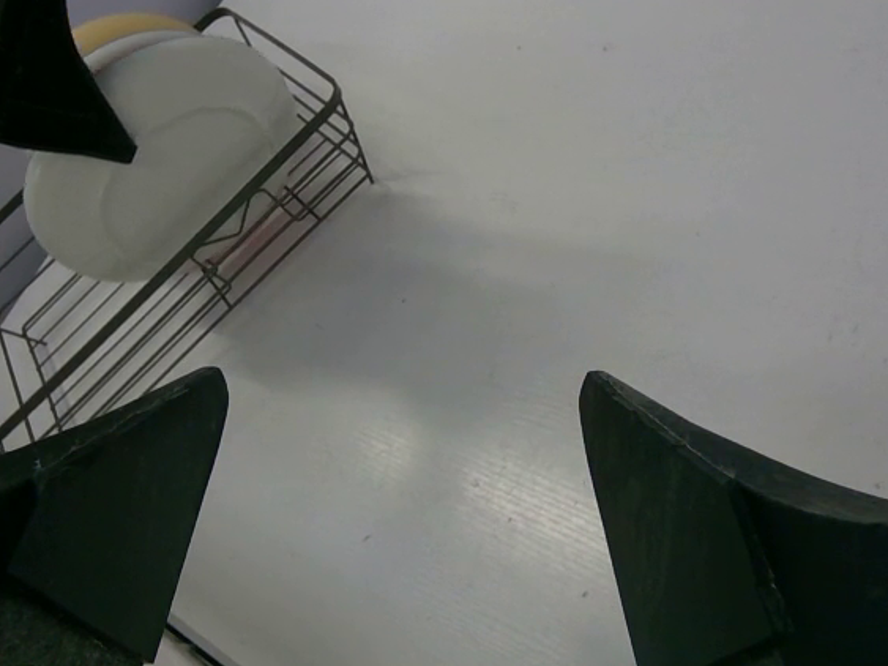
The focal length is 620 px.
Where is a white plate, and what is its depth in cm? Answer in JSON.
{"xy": [205, 108], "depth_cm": 40.3}
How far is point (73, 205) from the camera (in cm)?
38.3
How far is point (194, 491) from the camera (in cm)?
13.1
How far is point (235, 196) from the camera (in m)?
0.464
